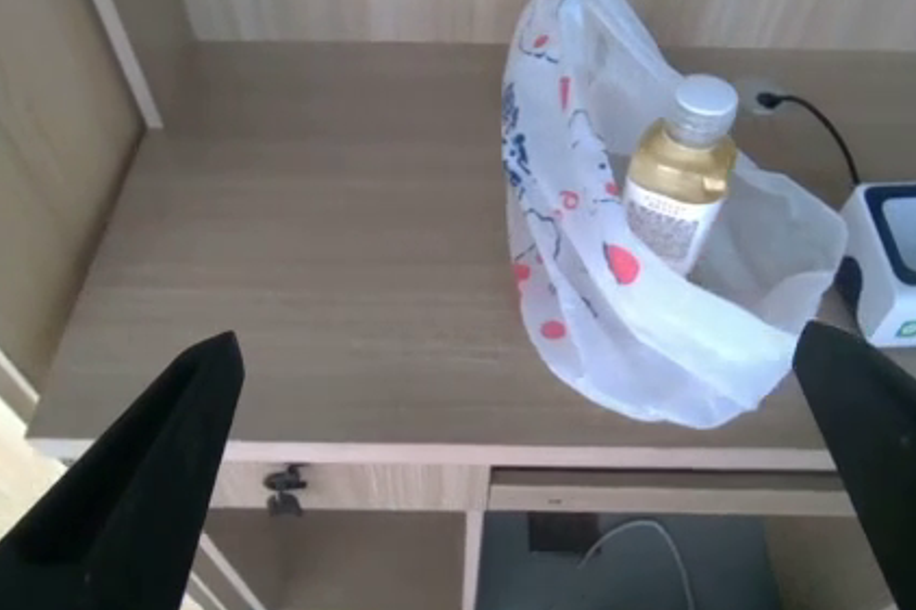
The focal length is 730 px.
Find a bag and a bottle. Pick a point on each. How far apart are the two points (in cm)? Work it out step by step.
Bag: pixel (673, 346), depth ≈ 40.5 cm
Bottle: pixel (682, 159), depth ≈ 38.5 cm
Offset across the image ≈ 9.9 cm
Depth offset = 40.5 − 38.5 = 2.0 cm
Distance = √(offset across the image² + depth offset²) = √(9.9² + 2.0²) = 10.1 cm
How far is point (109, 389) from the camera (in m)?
0.458
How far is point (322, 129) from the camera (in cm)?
60.1
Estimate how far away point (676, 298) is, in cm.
38.5
